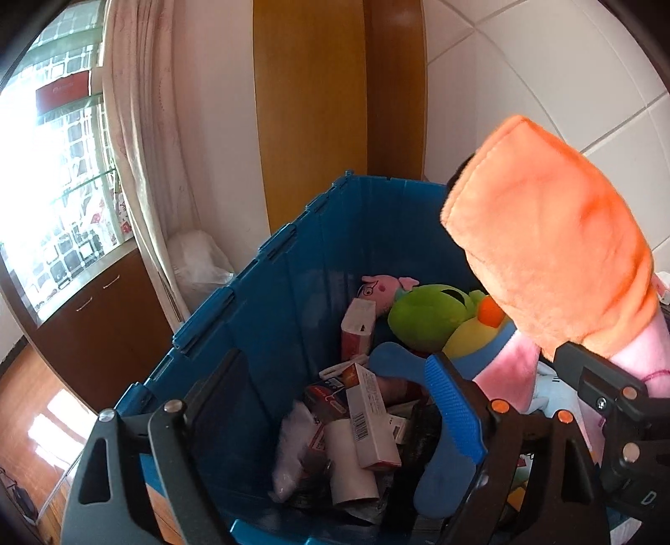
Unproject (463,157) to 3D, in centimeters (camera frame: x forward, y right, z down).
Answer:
(47.6, 29.0, -28.1)

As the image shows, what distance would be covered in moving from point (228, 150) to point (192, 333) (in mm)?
872

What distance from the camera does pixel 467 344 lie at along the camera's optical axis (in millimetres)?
175

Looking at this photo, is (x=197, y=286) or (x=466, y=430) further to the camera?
(x=197, y=286)

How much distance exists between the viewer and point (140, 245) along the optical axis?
0.739m

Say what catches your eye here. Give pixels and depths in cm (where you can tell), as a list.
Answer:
- small pink pig (383,287)
- wooden panel (310,105): 40.6 cm
- blue crate (268,247)
- curtain (143,168): 66.2 cm
- green plush (431,315): 21.9 cm
- white packet (293,449)

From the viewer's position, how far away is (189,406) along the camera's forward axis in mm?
65

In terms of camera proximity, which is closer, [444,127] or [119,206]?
[444,127]

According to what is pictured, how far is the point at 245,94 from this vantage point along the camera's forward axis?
0.551m

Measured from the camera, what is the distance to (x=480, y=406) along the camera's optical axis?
69 mm

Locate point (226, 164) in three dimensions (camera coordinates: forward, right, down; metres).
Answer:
(0.788, -0.385, -0.419)

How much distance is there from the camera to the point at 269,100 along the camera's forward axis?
0.425m

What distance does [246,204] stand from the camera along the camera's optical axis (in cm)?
85.6

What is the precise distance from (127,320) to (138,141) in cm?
75.3

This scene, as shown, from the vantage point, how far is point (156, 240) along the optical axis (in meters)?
0.761

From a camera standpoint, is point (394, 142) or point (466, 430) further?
point (394, 142)

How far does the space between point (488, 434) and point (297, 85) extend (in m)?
0.555

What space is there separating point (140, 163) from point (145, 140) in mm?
172
